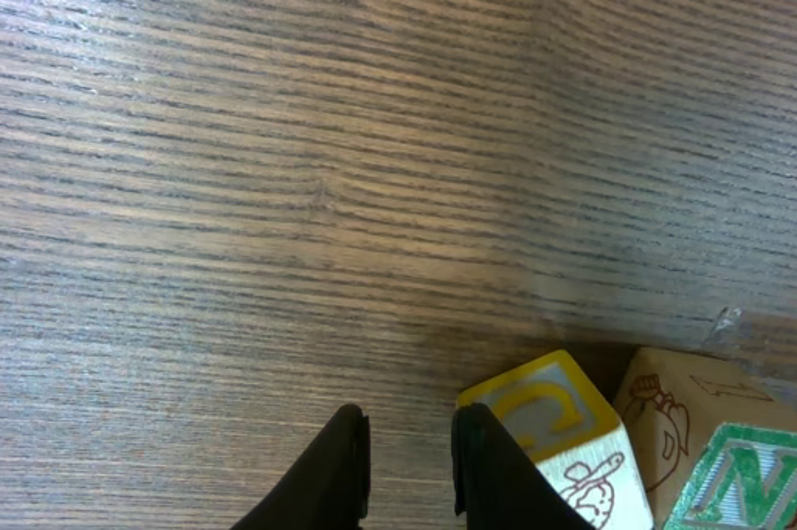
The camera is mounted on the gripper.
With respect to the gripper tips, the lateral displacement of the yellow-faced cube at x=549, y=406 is 3 centimetres right.
